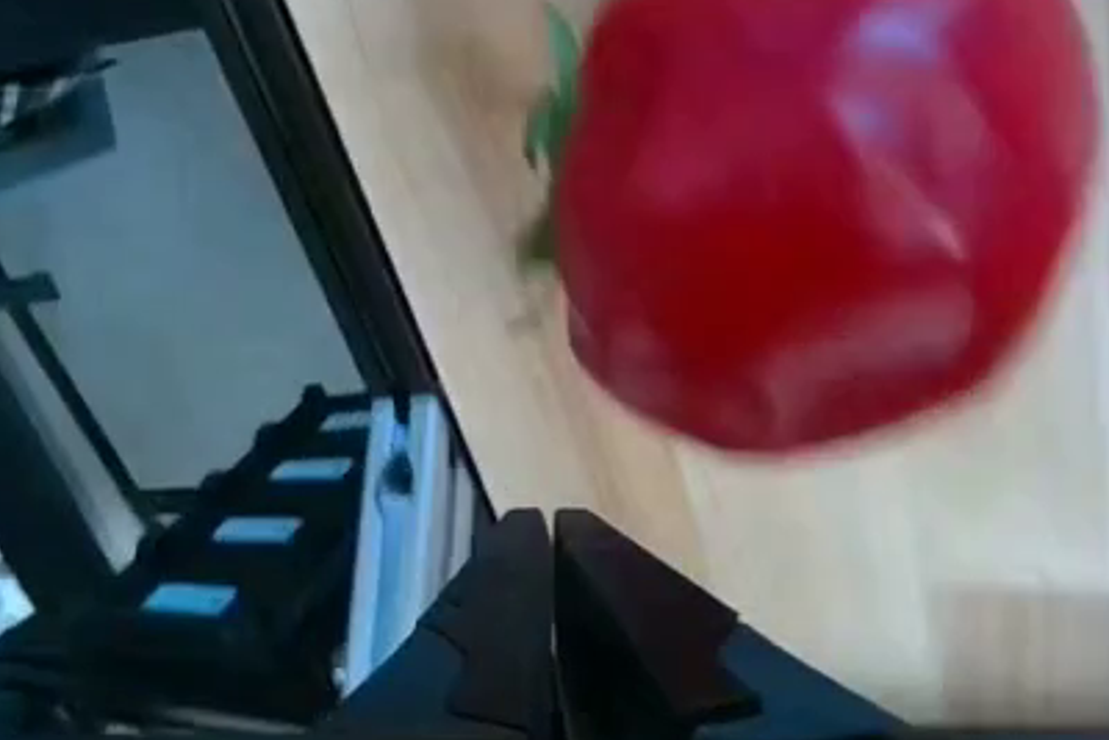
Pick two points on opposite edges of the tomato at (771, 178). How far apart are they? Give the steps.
Physical span ≈ 5.5 cm
Edge pixels: (555, 178), (1088, 178)
Apparent span = 1088 − 555 = 533 px
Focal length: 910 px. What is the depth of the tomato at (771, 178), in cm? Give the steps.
Distance from the camera = focal length × physical span / apparent span = 910 × 5.5 / 533 = 9.4 cm
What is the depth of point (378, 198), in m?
0.182
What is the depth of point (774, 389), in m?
0.103
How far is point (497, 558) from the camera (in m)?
0.088
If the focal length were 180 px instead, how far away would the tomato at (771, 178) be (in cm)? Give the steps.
Distance from the camera = focal length × physical span / apparent span = 180 × 5.5 / 533 = 1.9 cm
